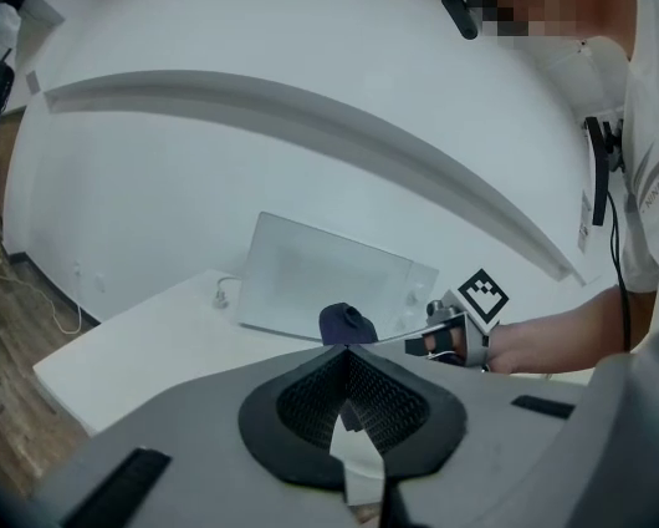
I need the depth offset of the spot at column 234, row 267 relative to the cloth at column 346, row 323, please.

22.6 inches.

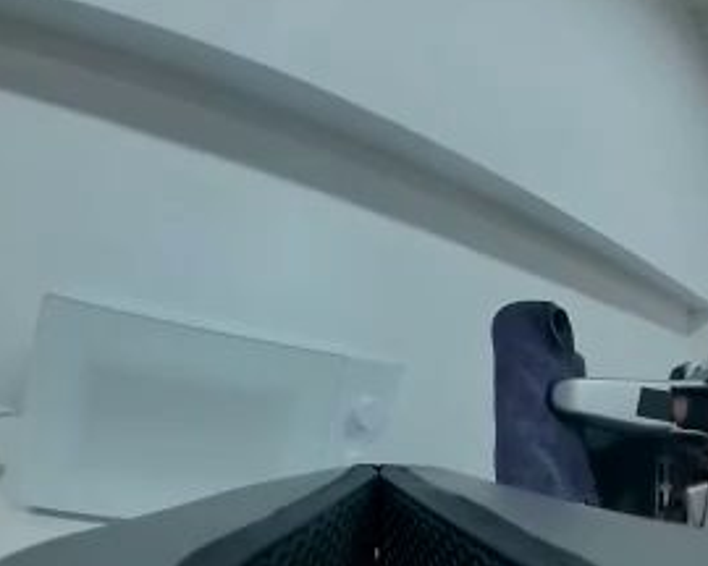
I need the depth offset of the spot at column 323, row 184 relative to the cloth at column 531, row 389, please.

27.4 inches.

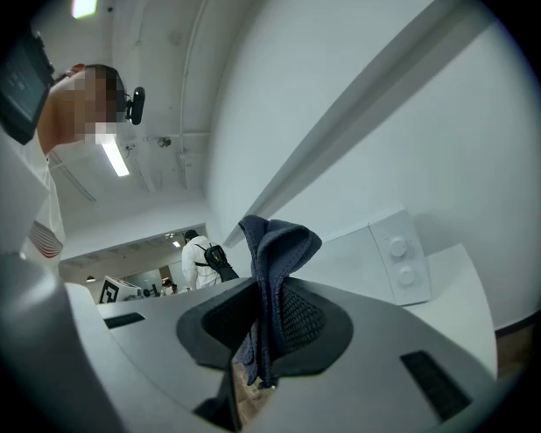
I need the depth offset of the spot at column 148, row 218 relative to the cloth at column 276, row 257, please.

92.1 inches.

